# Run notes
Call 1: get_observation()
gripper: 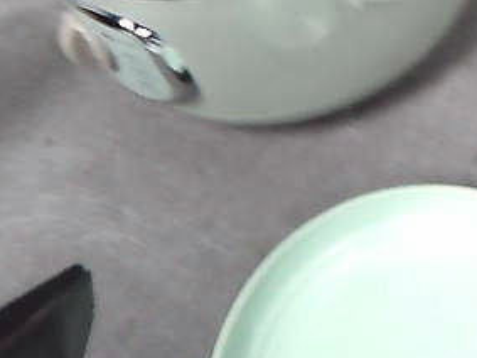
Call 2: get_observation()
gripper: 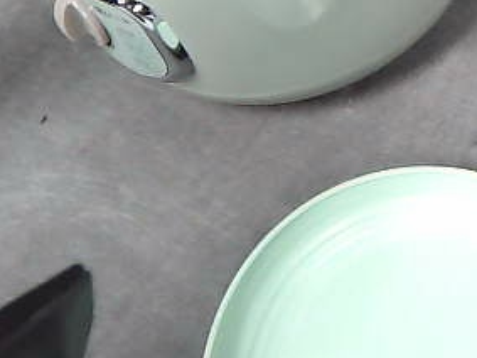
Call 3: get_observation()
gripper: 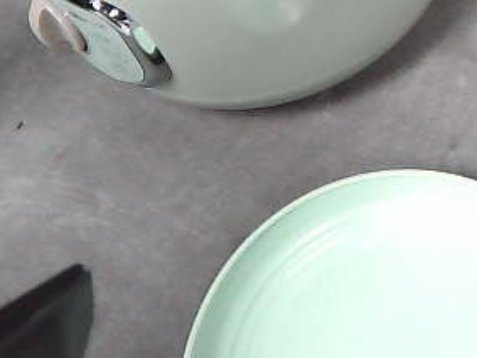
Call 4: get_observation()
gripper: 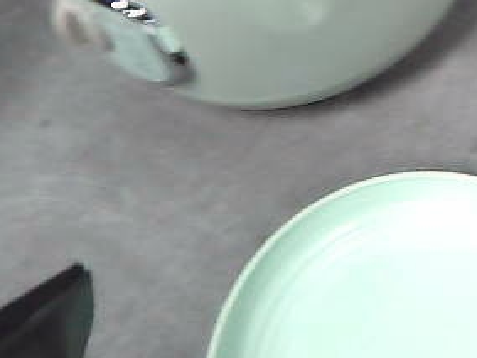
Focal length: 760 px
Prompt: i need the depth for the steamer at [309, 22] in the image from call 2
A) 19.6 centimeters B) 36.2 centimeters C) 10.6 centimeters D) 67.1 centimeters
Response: B) 36.2 centimeters

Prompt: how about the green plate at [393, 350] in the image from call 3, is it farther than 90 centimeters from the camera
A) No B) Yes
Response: A) No

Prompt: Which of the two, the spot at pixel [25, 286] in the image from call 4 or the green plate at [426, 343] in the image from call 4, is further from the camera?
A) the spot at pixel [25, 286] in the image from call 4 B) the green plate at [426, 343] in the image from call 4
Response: A) the spot at pixel [25, 286] in the image from call 4

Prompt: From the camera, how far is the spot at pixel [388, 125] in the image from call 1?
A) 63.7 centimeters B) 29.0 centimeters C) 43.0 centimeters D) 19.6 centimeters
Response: C) 43.0 centimeters

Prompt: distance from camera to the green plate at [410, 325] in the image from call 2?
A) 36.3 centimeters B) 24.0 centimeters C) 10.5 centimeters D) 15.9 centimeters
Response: A) 36.3 centimeters

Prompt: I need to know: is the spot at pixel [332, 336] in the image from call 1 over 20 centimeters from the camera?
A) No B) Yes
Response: B) Yes

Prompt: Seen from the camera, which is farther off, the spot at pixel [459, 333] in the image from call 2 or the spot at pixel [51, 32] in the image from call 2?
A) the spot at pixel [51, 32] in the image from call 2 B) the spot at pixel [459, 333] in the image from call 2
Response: A) the spot at pixel [51, 32] in the image from call 2

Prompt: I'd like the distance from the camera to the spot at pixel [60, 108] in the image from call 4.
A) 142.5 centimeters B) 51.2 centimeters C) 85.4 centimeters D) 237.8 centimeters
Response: B) 51.2 centimeters

